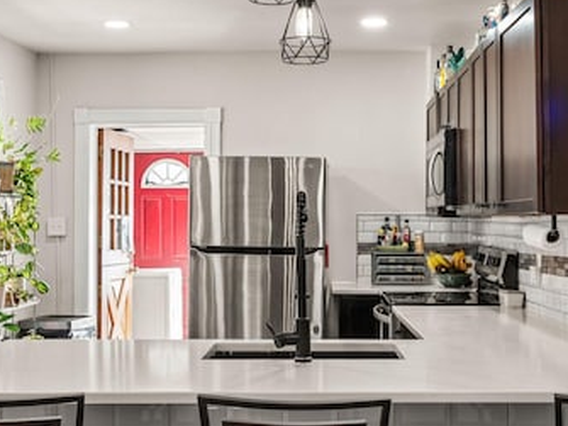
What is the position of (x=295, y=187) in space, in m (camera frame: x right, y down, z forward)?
(0.06, -0.14, 4.73)

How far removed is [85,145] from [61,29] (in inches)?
38.4

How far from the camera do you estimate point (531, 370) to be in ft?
7.97

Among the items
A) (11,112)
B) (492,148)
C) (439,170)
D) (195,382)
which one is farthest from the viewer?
(11,112)

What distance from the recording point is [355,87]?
236 inches

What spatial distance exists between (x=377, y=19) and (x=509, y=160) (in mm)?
2006

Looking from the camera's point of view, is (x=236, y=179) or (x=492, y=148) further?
(x=236, y=179)

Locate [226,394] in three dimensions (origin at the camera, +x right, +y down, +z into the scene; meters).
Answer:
(-0.14, 0.44, 2.10)

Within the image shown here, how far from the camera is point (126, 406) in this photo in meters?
2.38

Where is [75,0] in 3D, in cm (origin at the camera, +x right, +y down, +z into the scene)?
(-109, -111, 463)

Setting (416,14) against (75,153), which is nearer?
(416,14)

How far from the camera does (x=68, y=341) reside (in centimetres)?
310

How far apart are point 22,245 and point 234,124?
171 centimetres

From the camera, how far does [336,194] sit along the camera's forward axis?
5994mm

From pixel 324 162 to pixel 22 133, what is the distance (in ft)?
7.41

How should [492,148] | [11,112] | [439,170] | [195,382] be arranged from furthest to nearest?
[11,112], [439,170], [492,148], [195,382]

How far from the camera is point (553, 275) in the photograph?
3.81 meters

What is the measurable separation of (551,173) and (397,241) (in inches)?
118

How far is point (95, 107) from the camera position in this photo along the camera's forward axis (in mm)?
6068

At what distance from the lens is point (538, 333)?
11.1 ft

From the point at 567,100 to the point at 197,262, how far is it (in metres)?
2.41

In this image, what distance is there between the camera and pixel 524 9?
9.71ft
